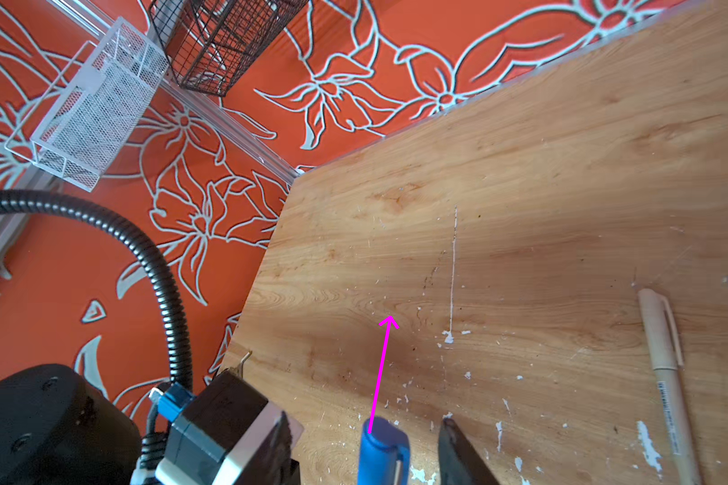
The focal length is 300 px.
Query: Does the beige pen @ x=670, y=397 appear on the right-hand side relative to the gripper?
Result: Yes
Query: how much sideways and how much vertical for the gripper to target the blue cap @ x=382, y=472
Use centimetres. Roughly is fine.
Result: Right 1 centimeter, then down 1 centimeter
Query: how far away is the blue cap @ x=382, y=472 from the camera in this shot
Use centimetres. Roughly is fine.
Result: Approx. 9 centimeters
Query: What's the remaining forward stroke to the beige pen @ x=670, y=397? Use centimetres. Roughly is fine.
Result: Approx. 8 centimeters
